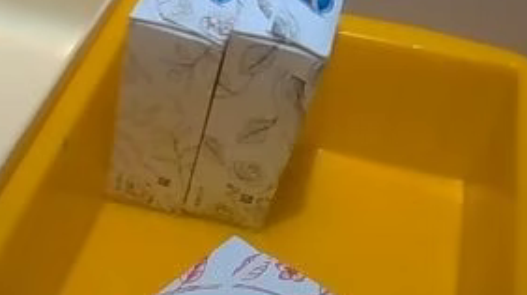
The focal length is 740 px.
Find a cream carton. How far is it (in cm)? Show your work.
Pixel: (180, 27)
Edges: (126, 56), (213, 84)
Size in the image = √((213 - 126)² + (84 - 56)²) = 91 px
True size ≈ 3.3 cm
Depth = focal length × true size / size in the image = 740 × 3.3 / 91 = 26.8 cm
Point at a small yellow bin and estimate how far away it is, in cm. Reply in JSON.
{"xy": [412, 200], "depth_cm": 34.1}
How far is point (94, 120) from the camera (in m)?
0.292
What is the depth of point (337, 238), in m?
0.326
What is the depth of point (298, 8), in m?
0.260
